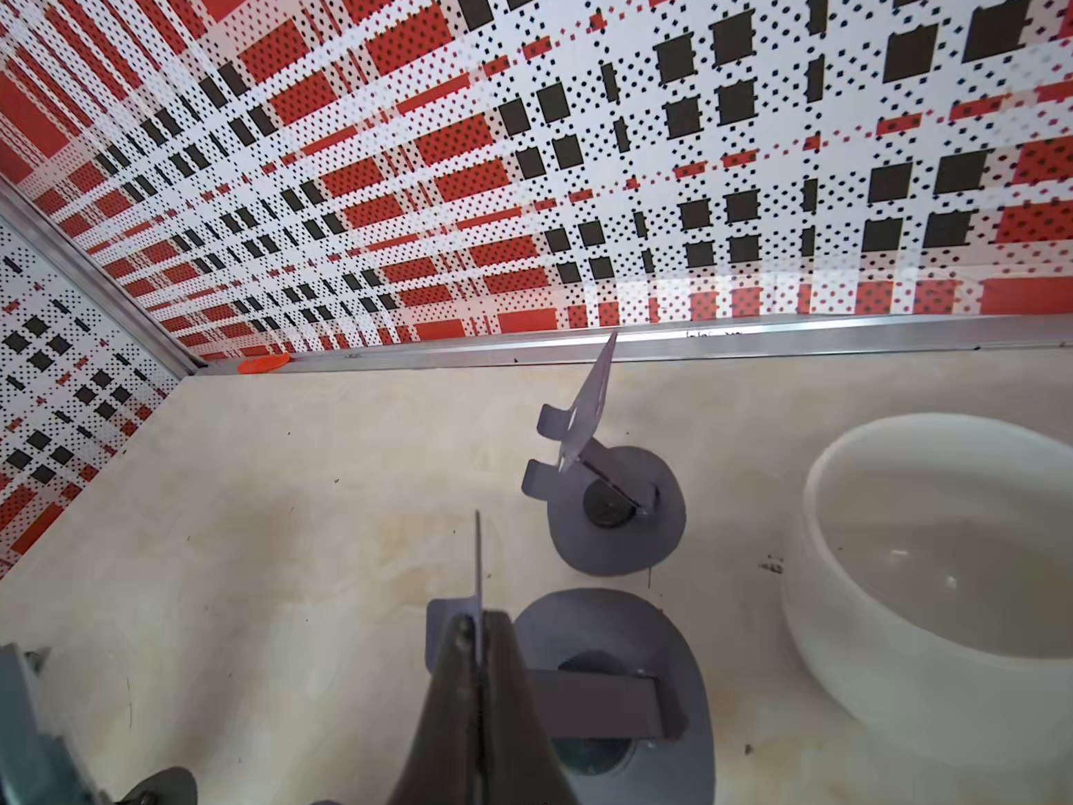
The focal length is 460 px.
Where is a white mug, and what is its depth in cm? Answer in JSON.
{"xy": [960, 572], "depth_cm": 19.8}
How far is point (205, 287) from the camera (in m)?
0.648
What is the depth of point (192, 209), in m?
0.534
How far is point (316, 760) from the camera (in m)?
0.269
